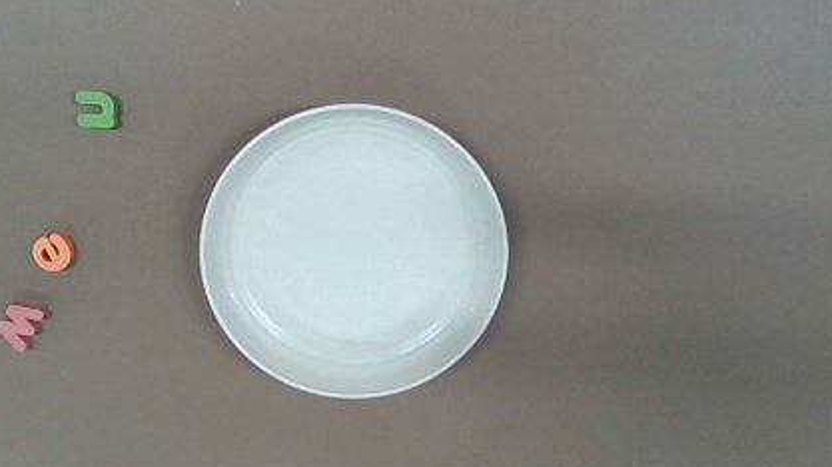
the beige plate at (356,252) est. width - 20.0 cm
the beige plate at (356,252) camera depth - 51.6 cm
